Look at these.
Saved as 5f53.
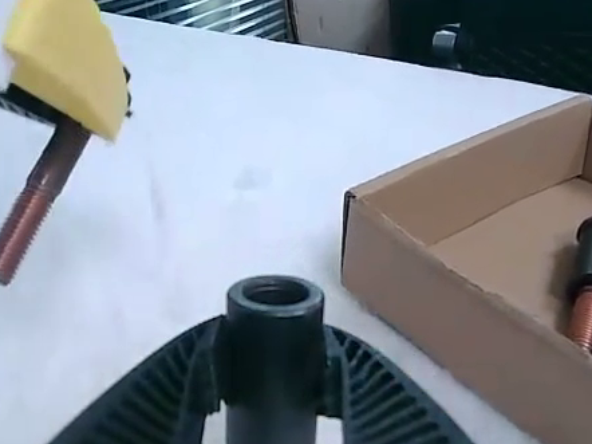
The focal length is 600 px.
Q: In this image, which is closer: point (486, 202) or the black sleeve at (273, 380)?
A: the black sleeve at (273, 380)
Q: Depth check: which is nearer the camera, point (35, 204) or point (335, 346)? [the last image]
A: point (335, 346)
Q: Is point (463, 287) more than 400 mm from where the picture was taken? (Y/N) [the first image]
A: N
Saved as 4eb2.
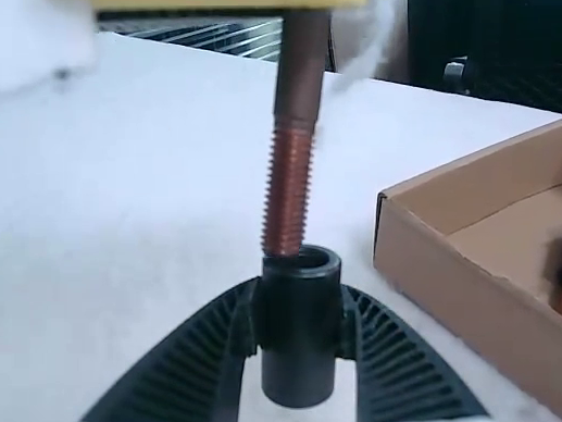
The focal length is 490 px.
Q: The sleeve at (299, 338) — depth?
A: roughly 121 mm
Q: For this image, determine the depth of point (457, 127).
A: roughly 387 mm
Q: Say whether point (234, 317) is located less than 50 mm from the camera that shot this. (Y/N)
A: N
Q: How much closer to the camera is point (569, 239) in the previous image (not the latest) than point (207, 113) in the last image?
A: 178 mm
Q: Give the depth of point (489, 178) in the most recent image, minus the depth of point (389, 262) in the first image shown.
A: 46 mm
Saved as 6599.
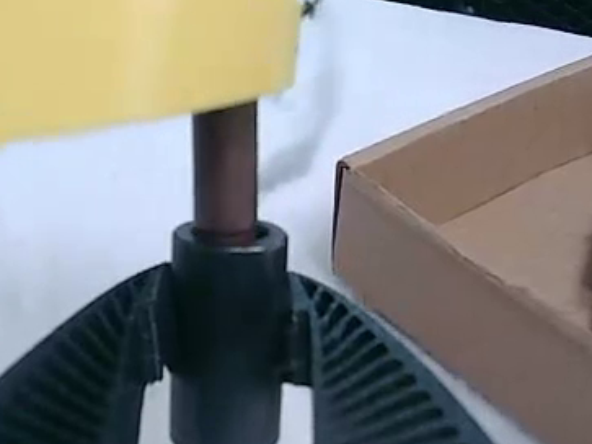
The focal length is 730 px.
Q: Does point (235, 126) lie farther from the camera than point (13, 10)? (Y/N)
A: Y
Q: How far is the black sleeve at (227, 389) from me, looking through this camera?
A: roughly 122 mm
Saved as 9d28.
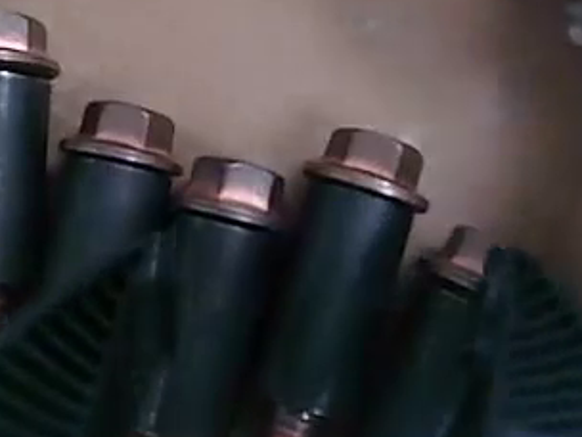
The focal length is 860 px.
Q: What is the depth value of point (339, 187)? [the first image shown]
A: roughly 319 mm
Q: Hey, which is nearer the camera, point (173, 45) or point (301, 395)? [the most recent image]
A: point (301, 395)
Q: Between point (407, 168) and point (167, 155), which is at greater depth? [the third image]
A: point (167, 155)
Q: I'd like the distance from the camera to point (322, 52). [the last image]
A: roughly 165 mm
